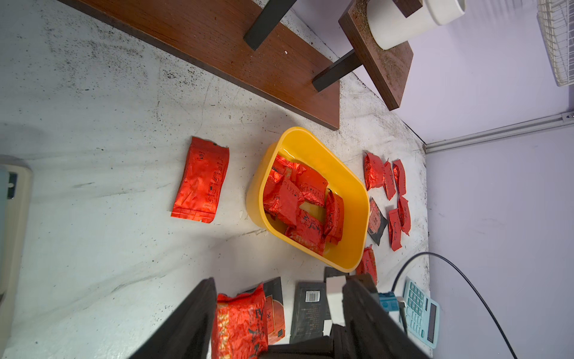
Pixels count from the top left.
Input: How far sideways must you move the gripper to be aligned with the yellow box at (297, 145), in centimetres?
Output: right by 2.7 cm
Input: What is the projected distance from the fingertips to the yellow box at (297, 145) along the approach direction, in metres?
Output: 0.273 m
